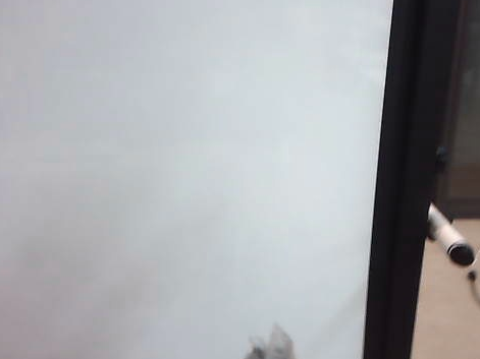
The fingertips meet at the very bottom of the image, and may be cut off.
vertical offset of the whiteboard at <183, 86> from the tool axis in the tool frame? 2.2 centimetres down
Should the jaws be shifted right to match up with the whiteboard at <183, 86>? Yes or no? No
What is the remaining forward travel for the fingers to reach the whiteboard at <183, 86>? 21.3 centimetres
